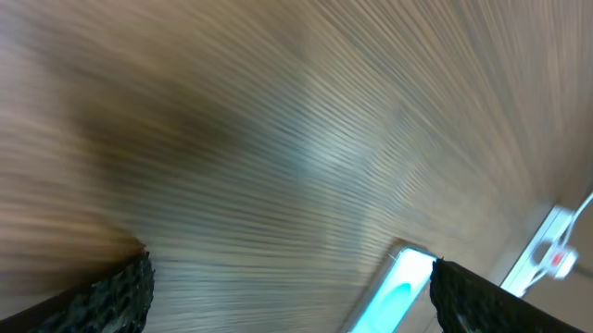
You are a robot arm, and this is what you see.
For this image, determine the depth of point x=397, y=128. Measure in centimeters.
Roughly 14.9 cm.
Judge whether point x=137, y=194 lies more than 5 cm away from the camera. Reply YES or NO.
YES
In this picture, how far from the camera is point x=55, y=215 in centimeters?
7.7 cm, roughly.
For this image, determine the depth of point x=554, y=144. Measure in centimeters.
About 33.9 cm from the camera.
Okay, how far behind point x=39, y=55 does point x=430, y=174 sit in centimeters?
Approximately 12.6 cm.
